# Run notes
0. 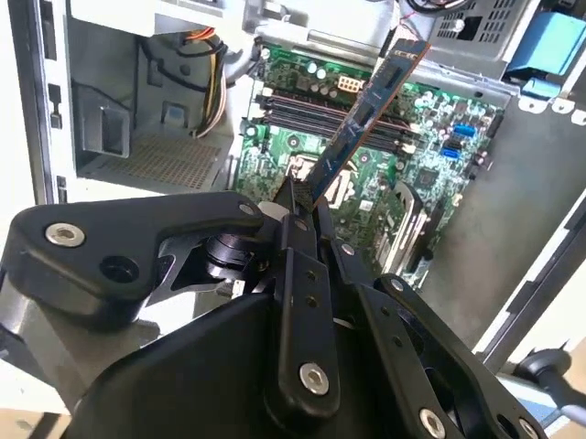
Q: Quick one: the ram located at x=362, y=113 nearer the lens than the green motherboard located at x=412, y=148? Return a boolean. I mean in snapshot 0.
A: True
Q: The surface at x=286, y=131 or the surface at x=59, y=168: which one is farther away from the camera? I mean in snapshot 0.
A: The surface at x=286, y=131.
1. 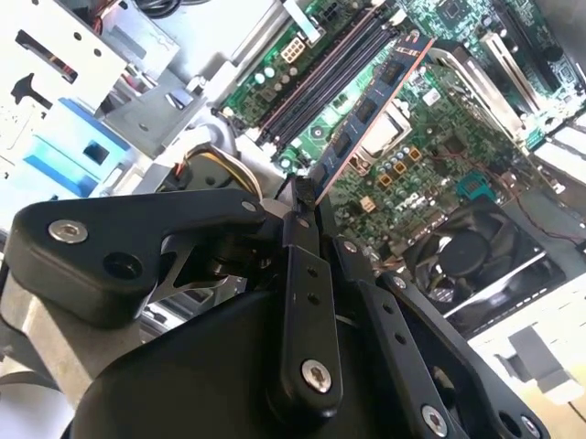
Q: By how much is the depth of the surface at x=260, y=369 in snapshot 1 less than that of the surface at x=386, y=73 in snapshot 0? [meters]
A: 0.073 meters.
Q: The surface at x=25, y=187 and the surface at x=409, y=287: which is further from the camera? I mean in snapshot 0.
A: The surface at x=25, y=187.
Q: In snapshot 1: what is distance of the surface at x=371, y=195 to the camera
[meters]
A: Roughly 0.377 meters.
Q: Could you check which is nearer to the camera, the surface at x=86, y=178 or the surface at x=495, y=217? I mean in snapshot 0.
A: The surface at x=86, y=178.
